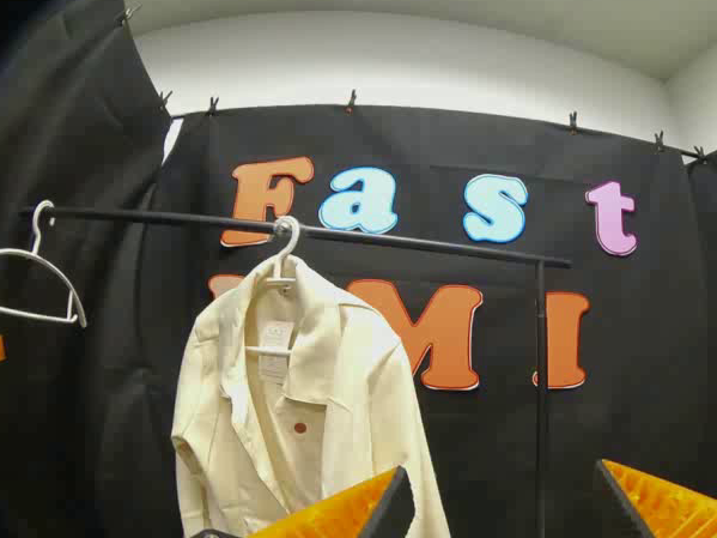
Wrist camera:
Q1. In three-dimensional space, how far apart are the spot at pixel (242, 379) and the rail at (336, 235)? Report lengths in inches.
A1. About 10.7 inches, straight-line.

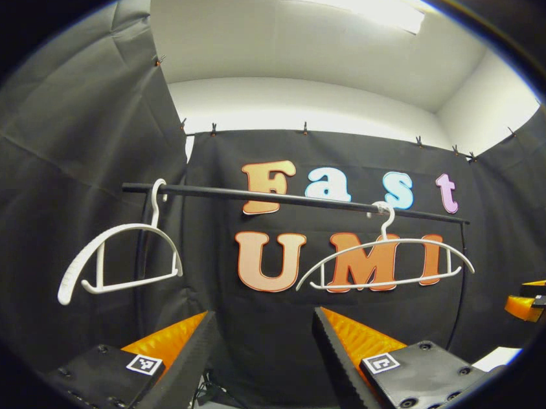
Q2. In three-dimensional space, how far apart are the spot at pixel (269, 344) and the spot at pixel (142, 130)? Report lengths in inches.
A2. About 47.5 inches, straight-line.

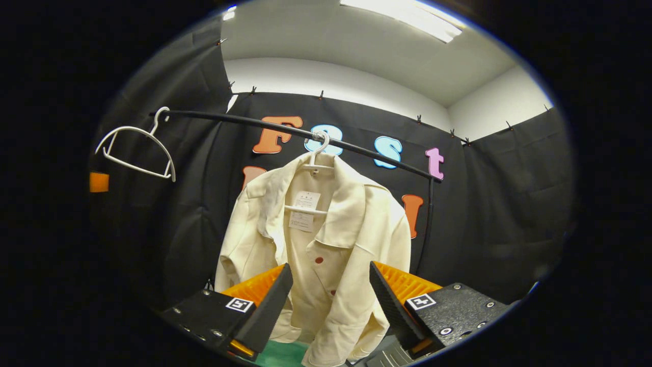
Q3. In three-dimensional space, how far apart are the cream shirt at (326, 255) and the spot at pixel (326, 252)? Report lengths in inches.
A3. About 0.3 inches, straight-line.

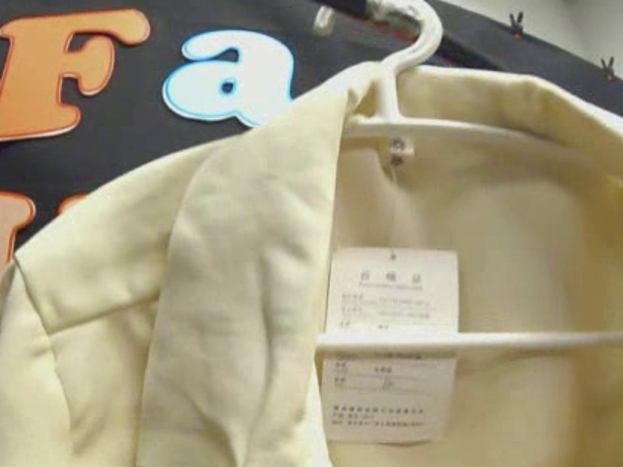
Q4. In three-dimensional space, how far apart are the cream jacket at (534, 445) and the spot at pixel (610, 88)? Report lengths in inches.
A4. About 50.3 inches, straight-line.

